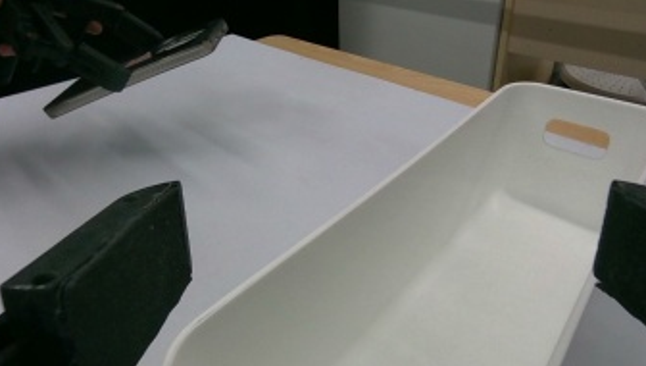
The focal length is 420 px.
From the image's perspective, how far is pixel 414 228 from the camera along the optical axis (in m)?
0.236

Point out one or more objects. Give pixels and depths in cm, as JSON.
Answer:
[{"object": "white oblong bin", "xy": [427, 320], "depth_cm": 23.9}]

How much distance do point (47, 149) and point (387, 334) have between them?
1.329 ft

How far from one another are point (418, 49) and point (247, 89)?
1.277 m

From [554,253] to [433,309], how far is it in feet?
0.324

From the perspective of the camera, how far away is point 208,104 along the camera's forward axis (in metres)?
0.515

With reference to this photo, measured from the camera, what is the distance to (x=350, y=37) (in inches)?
71.85

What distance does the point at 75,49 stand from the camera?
332mm

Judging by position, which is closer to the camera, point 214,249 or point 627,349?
point 627,349

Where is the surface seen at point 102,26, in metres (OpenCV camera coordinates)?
(-0.209, -0.150, 0.407)

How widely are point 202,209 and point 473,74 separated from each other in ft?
4.776

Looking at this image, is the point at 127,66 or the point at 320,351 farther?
the point at 127,66

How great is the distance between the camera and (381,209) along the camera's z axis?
20.2cm

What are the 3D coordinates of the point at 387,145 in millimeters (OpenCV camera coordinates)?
(64, -37, 405)

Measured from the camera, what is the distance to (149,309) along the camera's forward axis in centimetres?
7.8

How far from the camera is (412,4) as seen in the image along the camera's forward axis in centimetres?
157.0

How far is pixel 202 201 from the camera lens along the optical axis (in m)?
0.354

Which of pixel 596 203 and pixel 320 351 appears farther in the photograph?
pixel 596 203
